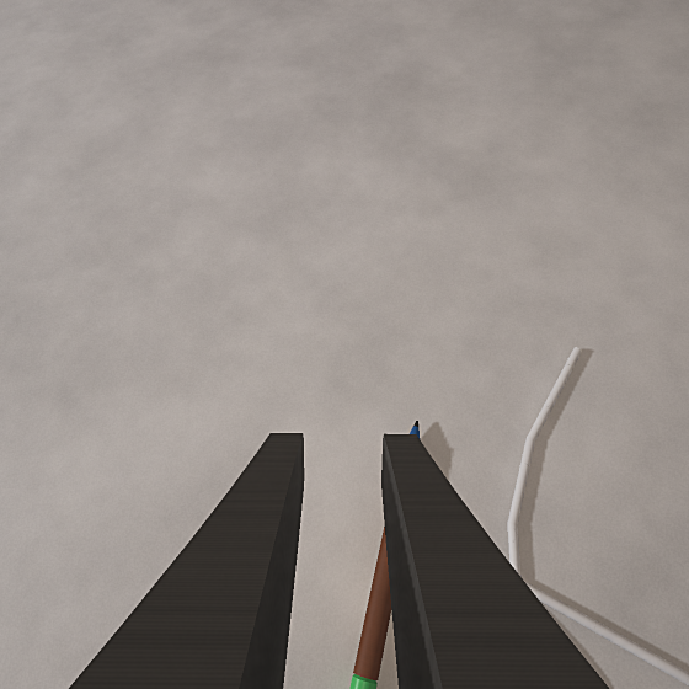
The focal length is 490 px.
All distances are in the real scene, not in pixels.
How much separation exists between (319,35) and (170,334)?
27.1 cm

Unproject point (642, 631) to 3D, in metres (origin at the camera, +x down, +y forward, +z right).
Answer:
(0.107, 0.185, 0.111)

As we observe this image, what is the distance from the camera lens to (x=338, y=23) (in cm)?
38.6

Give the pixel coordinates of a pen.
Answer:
(375,620)

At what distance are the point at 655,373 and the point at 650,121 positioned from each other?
17.9cm

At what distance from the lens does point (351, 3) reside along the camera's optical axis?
1.308 ft

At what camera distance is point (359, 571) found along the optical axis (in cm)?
20.1

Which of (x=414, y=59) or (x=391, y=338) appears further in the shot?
(x=414, y=59)

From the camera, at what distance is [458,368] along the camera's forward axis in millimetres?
241

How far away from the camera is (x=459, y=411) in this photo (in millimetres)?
230

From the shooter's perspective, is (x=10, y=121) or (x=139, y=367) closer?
(x=139, y=367)

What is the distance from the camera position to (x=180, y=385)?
0.247m

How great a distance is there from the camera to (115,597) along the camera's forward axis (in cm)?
20.4

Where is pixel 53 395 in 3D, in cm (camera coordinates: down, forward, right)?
(2.6, 25.0, -14.7)

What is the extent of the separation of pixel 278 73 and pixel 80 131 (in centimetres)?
14.6

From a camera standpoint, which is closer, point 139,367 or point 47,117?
point 139,367

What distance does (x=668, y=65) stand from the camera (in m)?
0.334

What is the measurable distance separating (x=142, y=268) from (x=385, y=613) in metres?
0.219
